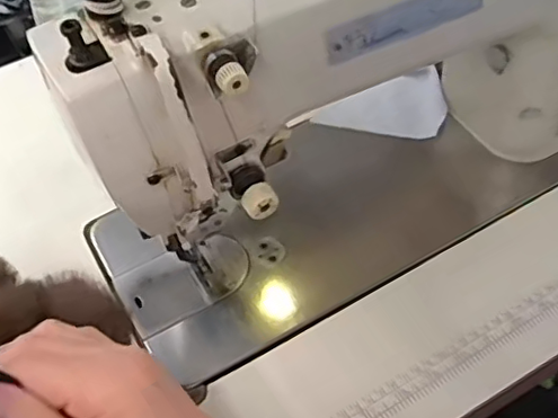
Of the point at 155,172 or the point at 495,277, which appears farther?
the point at 495,277

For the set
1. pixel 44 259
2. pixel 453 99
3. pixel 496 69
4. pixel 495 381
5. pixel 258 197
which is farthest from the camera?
pixel 44 259

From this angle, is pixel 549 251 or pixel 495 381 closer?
pixel 495 381

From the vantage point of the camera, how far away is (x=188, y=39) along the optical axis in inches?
13.50

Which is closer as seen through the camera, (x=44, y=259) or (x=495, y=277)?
(x=495, y=277)

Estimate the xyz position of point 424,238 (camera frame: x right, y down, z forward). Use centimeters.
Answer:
(13.8, 2.8, 62.1)

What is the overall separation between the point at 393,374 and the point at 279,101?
20.2cm

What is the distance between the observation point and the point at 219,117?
363mm

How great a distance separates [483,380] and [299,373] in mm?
124

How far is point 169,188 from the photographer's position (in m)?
0.388

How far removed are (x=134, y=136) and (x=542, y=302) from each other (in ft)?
1.017

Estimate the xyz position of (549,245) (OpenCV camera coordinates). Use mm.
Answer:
(219, 29, 524)

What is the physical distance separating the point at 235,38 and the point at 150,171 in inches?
3.35

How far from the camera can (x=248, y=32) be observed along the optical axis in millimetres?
345

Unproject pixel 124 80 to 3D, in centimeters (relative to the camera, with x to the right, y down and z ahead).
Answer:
(-7.5, -6.2, 33.6)

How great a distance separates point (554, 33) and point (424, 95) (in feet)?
0.470

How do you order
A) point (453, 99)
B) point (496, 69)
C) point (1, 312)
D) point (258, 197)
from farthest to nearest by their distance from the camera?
point (453, 99), point (496, 69), point (258, 197), point (1, 312)

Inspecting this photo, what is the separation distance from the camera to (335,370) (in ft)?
1.468

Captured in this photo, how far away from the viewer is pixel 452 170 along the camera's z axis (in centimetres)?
60.7

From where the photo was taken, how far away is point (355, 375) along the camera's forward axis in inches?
17.59

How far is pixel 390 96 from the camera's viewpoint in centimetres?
61.3

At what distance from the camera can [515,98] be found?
513 mm

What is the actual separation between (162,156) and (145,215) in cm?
4.9
